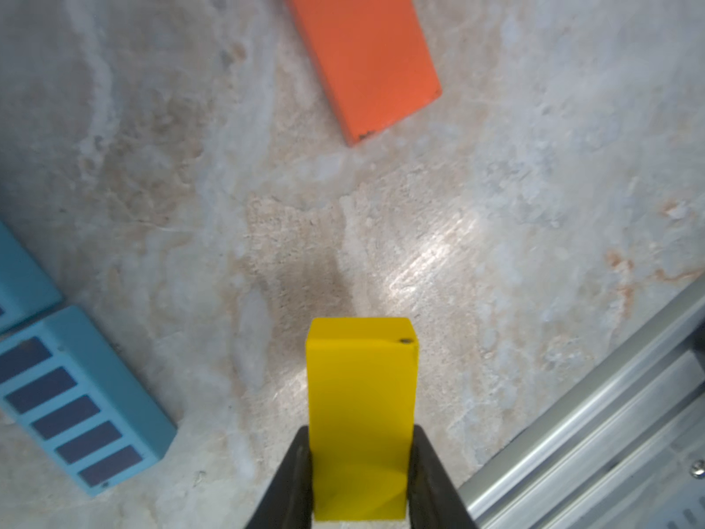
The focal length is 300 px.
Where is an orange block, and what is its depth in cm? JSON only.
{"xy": [369, 65], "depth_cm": 8.3}
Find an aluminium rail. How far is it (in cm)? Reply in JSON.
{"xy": [631, 412], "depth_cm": 14.7}
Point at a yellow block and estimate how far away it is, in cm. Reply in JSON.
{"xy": [361, 403], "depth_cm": 7.8}
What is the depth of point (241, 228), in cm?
10.3
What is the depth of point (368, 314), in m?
0.118
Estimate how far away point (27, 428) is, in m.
0.096
